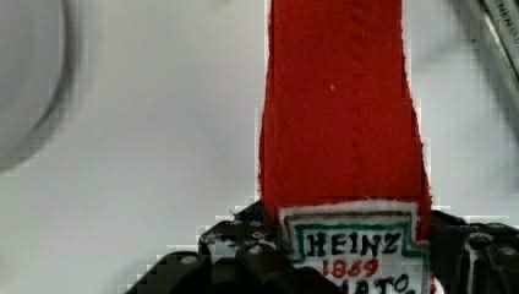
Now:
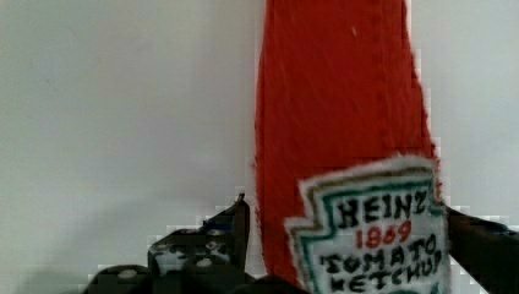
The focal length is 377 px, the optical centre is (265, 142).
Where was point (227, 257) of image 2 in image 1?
on the gripper
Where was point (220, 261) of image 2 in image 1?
on the gripper
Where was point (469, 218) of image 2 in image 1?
on the gripper
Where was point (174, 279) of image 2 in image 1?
on the gripper
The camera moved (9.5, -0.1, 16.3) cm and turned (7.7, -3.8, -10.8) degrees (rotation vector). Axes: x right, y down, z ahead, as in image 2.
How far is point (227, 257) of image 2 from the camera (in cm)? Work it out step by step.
Same point in image 1: it moves with the camera, so can't triangulate
Estimated depth ≈ 10.8 cm
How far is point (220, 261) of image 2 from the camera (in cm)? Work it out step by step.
Same point in image 1: it moves with the camera, so can't triangulate
Estimated depth ≈ 10.3 cm
